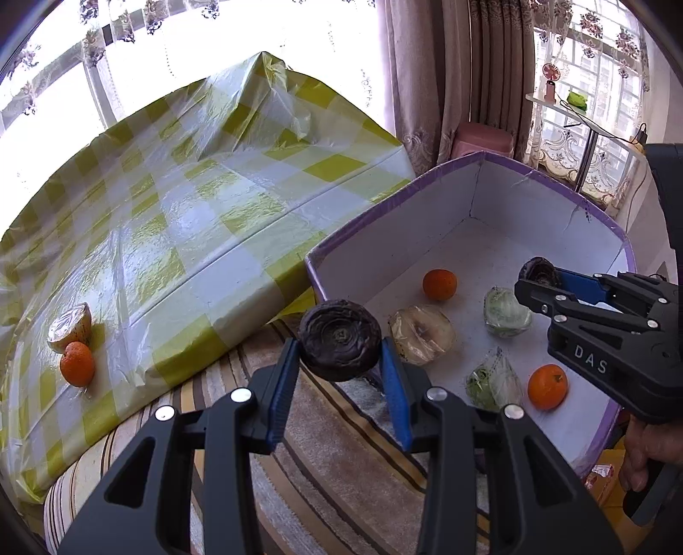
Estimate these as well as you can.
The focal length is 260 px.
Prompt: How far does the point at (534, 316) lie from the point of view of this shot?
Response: ~0.249 m

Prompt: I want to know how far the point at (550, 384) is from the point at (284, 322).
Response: ~0.256 m

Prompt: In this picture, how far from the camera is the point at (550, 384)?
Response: ~0.168 m

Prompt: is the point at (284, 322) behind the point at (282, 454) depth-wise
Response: Yes

